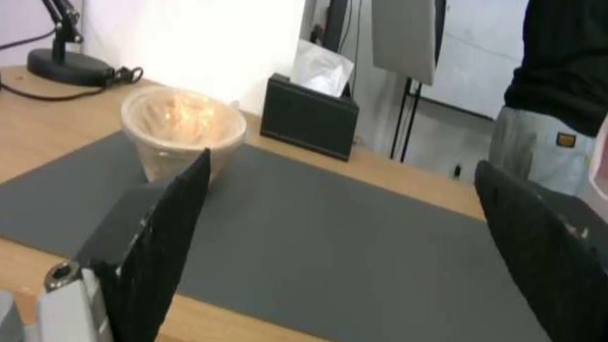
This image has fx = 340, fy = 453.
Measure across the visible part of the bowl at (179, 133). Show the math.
Actual size ≈ 12.9 cm
Opposite edges: (125, 133), (246, 134)
Apparent size = √((246 - 125)² + (134 - 133)²) = 121 px
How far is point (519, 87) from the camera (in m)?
1.176
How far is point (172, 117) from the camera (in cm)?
49.2
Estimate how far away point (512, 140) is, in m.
1.155
